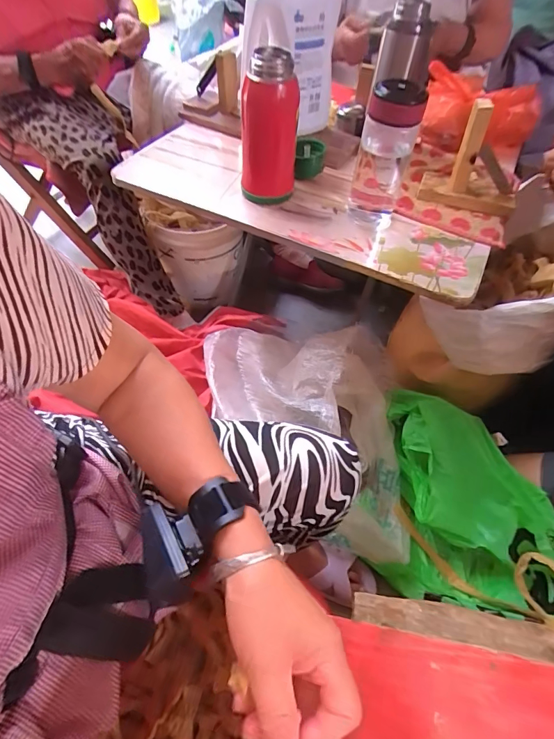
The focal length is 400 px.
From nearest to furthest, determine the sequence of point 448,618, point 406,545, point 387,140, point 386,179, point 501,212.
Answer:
point 448,618
point 387,140
point 501,212
point 386,179
point 406,545

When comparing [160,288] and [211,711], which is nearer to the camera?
[211,711]

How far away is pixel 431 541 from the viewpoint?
814 mm

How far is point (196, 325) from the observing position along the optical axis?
1.01 meters

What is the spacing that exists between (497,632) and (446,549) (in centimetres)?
49.0

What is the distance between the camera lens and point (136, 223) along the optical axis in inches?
35.08

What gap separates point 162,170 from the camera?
2.318ft

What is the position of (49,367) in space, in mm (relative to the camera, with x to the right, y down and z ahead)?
(-152, -1, 264)

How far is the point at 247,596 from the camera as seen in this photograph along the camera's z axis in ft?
0.82

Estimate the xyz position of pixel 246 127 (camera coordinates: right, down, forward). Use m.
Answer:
(-0.044, -0.355, 0.581)

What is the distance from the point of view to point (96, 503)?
0.38 meters

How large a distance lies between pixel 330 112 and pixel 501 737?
1.00 m

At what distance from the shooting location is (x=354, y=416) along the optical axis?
0.82m

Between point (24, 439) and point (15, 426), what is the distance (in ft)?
0.06

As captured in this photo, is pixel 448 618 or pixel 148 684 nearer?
pixel 448 618

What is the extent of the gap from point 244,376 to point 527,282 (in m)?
0.55

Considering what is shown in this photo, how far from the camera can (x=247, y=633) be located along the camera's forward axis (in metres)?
0.24

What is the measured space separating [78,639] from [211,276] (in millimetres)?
912

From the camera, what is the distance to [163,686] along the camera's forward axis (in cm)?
47.3

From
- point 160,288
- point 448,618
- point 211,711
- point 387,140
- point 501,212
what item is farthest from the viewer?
point 160,288

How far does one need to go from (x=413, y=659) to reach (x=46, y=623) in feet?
0.94

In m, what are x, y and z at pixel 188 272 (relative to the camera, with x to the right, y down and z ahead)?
(-0.243, -0.266, 1.082)

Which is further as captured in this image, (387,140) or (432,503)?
(432,503)
